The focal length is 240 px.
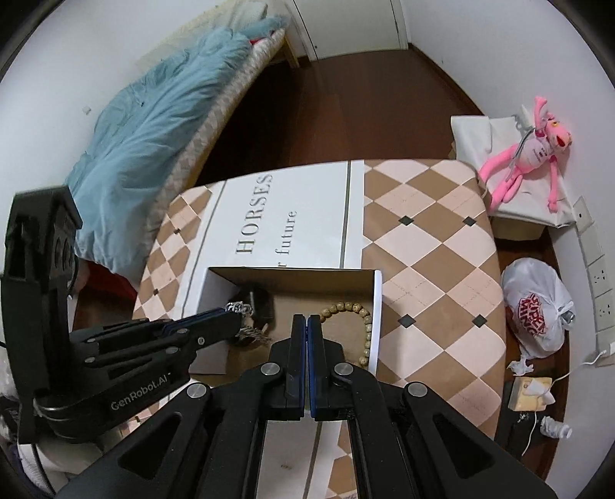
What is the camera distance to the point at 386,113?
993mm

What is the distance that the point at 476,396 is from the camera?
162mm

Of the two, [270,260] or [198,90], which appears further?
[198,90]

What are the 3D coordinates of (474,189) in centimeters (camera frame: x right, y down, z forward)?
(22.6, -9.6, 24.8)

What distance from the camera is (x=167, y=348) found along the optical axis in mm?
102

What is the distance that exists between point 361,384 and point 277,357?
36 mm

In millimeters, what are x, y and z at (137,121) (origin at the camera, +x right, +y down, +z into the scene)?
(-658, -545, 627)

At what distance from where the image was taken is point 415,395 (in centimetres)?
6.2

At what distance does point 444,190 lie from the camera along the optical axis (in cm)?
26.3

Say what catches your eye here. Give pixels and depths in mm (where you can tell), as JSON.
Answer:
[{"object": "pink plush toy", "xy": [527, 157]}, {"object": "white plastic bag", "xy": [538, 311]}, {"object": "checkered cloth", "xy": [431, 246], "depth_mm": 243}, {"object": "black band", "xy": [260, 303]}, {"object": "open cardboard box", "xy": [375, 307], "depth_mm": 170}]

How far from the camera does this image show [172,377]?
0.090m

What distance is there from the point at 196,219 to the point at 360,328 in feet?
1.073

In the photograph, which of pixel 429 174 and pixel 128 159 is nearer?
pixel 429 174

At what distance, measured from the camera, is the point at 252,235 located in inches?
12.90

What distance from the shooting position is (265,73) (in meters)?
1.696

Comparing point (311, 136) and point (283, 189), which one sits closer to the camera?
point (283, 189)

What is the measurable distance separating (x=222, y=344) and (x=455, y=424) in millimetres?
257

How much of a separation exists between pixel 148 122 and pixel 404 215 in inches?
27.32
